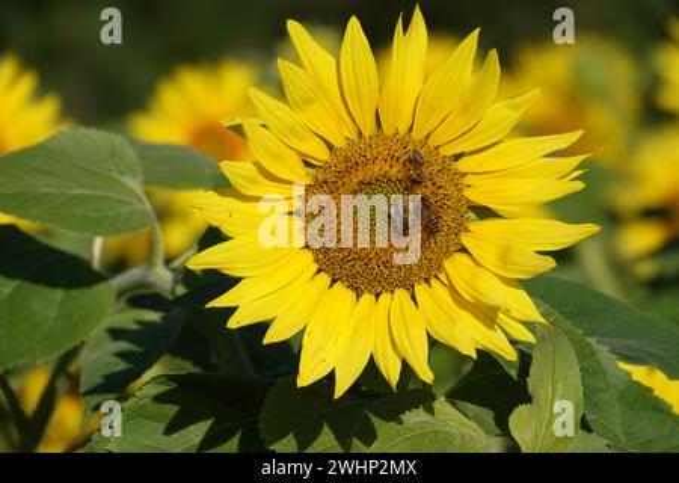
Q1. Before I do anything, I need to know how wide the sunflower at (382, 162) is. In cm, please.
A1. 15.1

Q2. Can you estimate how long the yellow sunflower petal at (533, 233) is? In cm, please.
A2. 4.6

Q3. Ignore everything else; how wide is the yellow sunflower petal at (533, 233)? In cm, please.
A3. 1.1

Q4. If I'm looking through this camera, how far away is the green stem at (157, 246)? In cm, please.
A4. 84.9

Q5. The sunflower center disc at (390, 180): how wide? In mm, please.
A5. 60

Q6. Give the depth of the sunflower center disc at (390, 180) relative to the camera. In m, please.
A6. 0.734

